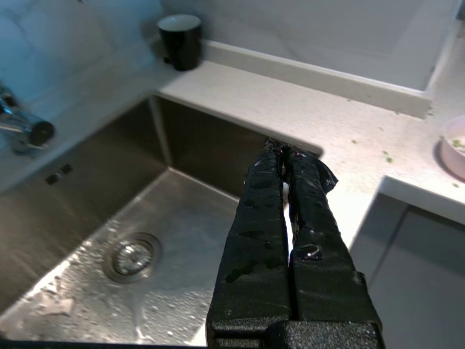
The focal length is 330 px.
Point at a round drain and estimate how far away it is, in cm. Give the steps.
Location: (131, 258)
Endpoints: (104, 270), (160, 246)
Apparent size = √((160 − 104)² + (270 − 246)²) = 61 px
Physical size ≈ 11.6 cm
Depth = focal length × physical size / apparent size = 330 × 11.6 / 61 = 62.8 cm
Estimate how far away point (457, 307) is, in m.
0.606
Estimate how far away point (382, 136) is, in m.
0.561
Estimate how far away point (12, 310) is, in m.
0.590
